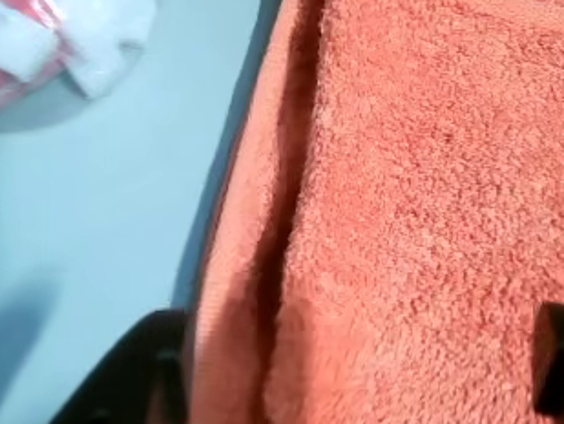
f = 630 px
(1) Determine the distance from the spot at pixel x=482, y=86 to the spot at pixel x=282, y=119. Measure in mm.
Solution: Roughly 53 millimeters.
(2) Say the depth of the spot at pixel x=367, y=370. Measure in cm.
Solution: Roughly 13.9 centimeters.
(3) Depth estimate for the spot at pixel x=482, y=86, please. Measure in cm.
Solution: Roughly 16.4 centimeters.
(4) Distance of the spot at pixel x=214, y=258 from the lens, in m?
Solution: Roughly 0.154 meters.
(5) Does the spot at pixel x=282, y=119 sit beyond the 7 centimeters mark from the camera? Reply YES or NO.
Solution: YES.
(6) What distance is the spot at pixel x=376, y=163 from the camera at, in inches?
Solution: Roughly 6.0 inches.
